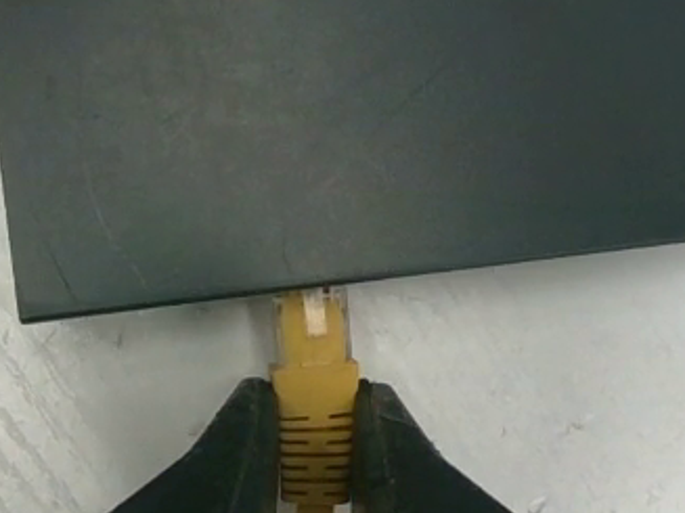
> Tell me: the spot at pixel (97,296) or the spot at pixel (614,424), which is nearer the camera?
The spot at pixel (97,296)
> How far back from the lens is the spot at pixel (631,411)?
0.162 m
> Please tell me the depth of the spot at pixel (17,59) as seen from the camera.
0.125 m
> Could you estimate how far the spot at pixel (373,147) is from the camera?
0.131 m
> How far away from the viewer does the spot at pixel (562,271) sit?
0.160 m
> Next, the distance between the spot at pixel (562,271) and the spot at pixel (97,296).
0.081 m
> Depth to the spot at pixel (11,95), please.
0.125 m
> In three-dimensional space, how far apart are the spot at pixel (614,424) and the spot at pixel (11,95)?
0.113 m
